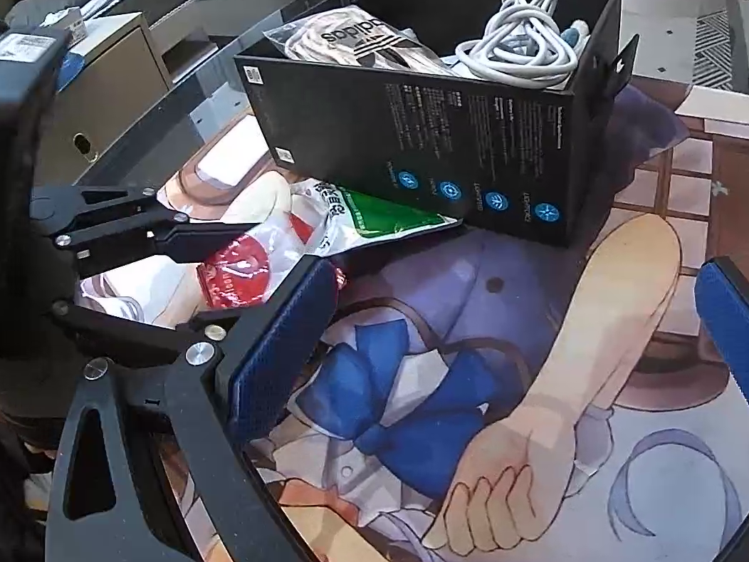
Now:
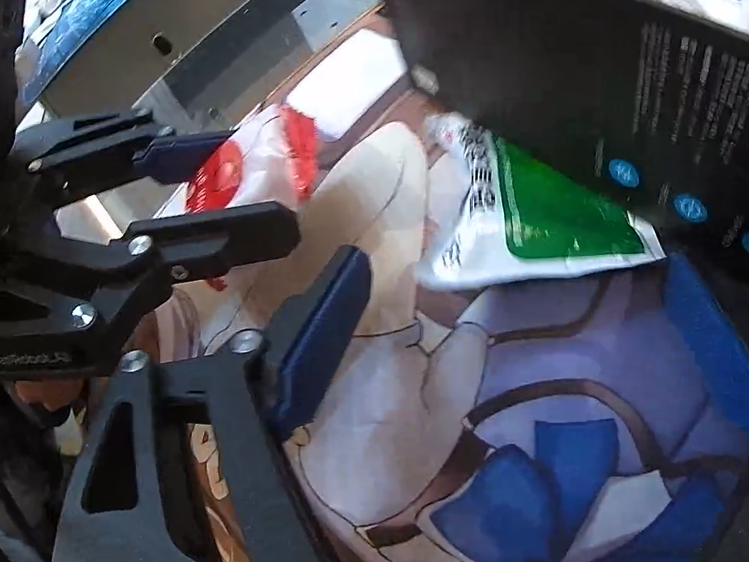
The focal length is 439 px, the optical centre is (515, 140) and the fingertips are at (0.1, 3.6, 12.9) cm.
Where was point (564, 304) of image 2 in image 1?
[376, 256]
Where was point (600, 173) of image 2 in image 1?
[396, 184]
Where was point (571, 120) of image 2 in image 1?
[373, 156]
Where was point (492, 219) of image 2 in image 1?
[344, 217]
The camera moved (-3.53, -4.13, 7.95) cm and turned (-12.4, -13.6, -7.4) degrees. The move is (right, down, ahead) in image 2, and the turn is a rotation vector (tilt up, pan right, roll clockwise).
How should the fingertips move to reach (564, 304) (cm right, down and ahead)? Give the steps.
In image 1: (376, 256)
Lens distortion: small
Without the rotation = (376, 256) rotated by (12.4, 13.6, 7.4) degrees = (480, 144)
Disparity in y = 144 - 304 = -160 px
Pixels from centre = 144 - 140 = 4 px
Depth = (focal length * move down - pixels from centre * move ahead) / disparity = (439 * (-4.13) - 4 * 7.95) / (-160) = (-1813.07 - 31.8) / (-160) = -1844.87 / (-160) = 11.5 cm
Right of the camera ≈ 1.4 cm
Down from the camera ≈ 4.6 cm
From the fingertips = (right, down, depth) - fingertips = (1.4, 4.6, 11.5) - (0.1, 3.6, 12.9) = (1.3, 1.0, -1.4) cm
Is that point where the fingertips would close? yes
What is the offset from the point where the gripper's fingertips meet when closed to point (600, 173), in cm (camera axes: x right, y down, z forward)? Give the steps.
In image 1: (396, 184)
Lens distortion: too large to triangulate
Depth by eye ≈ 11.9 cm
Right of the camera = (x - centre x) * depth / focal length = (600 - 515) * 11.9 / 439 = 2.3 cm
Down from the camera = (y - centre y) * depth / focal length = (173 - 140) * 11.9 / 439 = 0.9 cm
From the fingertips = (right, down, depth) - fingertips = (2.3, 0.9, 11.9) - (0.1, 3.6, 12.9) = (2.2, -2.7, -1.0) cm
Is that point where the fingertips would close? no
